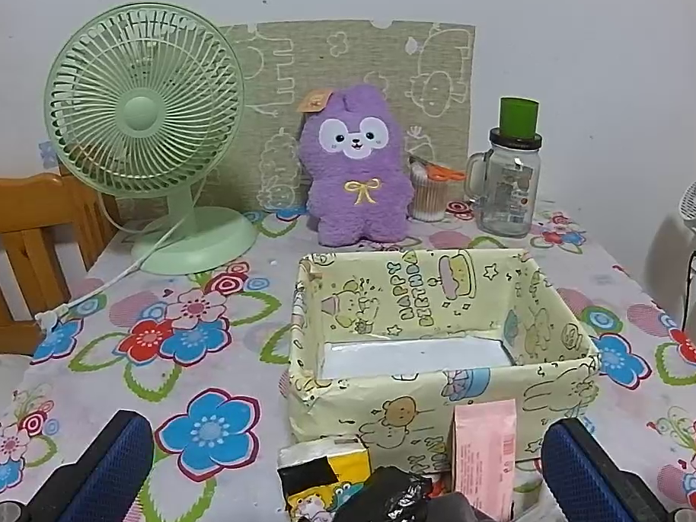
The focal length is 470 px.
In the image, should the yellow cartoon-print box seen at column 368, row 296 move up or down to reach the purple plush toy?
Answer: up
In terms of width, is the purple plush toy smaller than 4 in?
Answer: No.
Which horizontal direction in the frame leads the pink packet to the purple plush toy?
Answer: left
